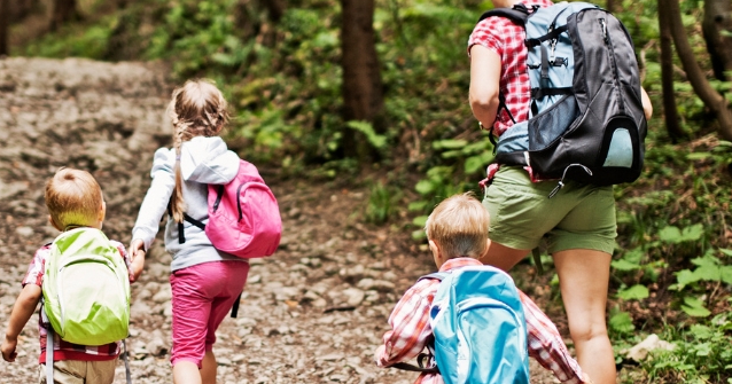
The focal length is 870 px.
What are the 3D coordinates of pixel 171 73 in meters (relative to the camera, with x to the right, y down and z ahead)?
(-3.02, -1.83, 13.31)

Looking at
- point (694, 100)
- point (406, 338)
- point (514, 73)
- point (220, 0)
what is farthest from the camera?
point (220, 0)

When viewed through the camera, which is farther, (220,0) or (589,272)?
(220,0)

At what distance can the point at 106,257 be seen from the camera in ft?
12.2

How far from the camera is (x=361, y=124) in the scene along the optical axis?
28.5 ft

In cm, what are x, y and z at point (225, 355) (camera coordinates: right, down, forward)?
(-99, 116, 602)

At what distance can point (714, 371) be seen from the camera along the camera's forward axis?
4.98 meters

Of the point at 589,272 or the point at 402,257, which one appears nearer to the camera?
the point at 589,272

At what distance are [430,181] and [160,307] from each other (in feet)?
8.68

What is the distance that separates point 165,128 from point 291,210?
2.94m

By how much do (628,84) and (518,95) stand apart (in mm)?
433

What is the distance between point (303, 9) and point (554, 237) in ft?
29.4

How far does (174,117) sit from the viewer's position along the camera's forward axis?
436cm

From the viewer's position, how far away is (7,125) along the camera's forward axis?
992 centimetres

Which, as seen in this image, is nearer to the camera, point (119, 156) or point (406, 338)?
point (406, 338)

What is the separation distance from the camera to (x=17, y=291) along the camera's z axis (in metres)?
6.67

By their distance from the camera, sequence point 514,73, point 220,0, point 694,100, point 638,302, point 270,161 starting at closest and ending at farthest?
point 514,73, point 638,302, point 694,100, point 270,161, point 220,0

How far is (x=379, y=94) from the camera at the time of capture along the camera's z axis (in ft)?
29.3

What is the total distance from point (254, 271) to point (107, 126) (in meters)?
4.10

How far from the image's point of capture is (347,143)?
29.6 ft

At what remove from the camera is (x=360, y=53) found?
343 inches

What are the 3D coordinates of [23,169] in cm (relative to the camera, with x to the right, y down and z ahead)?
(-372, -26, 911)

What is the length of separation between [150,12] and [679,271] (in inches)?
547
